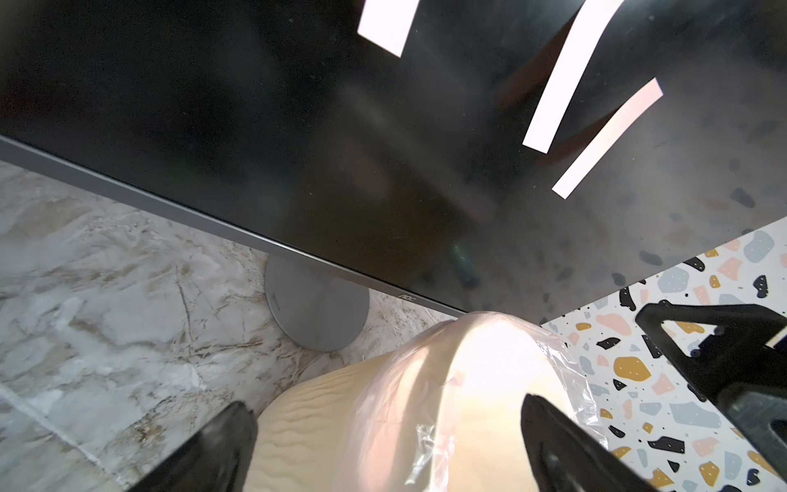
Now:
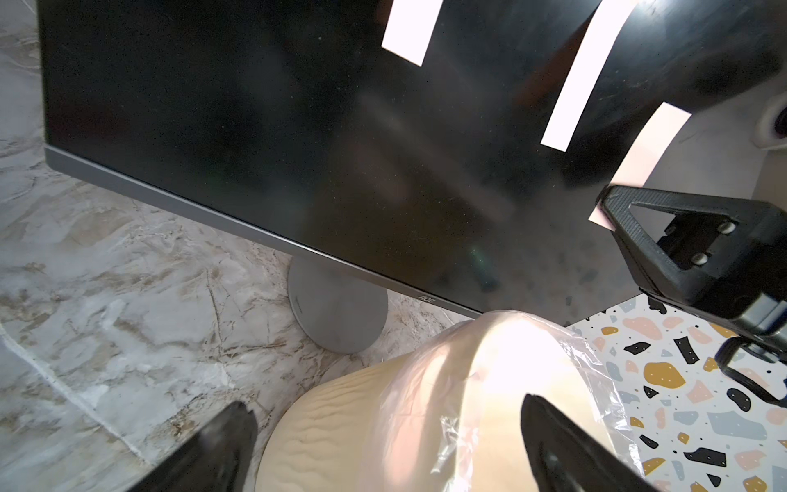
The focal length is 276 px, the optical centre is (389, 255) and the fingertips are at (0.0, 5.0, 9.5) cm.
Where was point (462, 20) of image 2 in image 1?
[445, 11]
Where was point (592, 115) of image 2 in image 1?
[573, 117]
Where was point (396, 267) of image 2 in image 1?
[376, 266]
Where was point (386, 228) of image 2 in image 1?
[366, 226]
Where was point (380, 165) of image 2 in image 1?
[359, 160]
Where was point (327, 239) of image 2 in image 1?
[304, 236]
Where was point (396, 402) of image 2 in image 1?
[373, 407]
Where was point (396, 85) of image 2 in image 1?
[375, 76]
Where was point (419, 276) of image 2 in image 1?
[400, 275]
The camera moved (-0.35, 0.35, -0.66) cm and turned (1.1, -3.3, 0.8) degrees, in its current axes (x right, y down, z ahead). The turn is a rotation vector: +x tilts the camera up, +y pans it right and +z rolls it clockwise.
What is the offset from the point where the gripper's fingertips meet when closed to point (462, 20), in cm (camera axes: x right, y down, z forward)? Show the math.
Match in image 1: (445, 11)
Lens distortion: small
Without the rotation = (445, 11) rotated by (-1.1, 3.3, -0.8) degrees = (457, 16)
Parallax in x = 457 - 462 = -5 px, too small to triangulate
Estimated depth ≈ 13.0 cm
Right of the camera ≈ 3.5 cm
Down from the camera ≈ -10.4 cm
From the fingertips = (right, down, depth) - fingertips = (3.5, -10.4, 13.0) - (0.0, 5.0, 9.5) = (3.5, -15.4, 3.5) cm
Between the fingers? no
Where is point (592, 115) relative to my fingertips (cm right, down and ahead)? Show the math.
Match in image 1: (573, 117)
Lens distortion: small
Without the rotation = (573, 117) rotated by (-1.1, 3.3, -0.8) degrees = (593, 115)
Parallax in x = 593 - 592 = 1 px, too small to triangulate
Estimated depth ≈ 17.6 cm
Right of the camera ≈ 13.0 cm
Down from the camera ≈ -8.4 cm
From the fingertips = (right, down, depth) - fingertips = (13.0, -8.4, 17.6) - (0.0, 5.0, 9.5) = (13.0, -13.4, 8.1) cm
Between the fingers? no
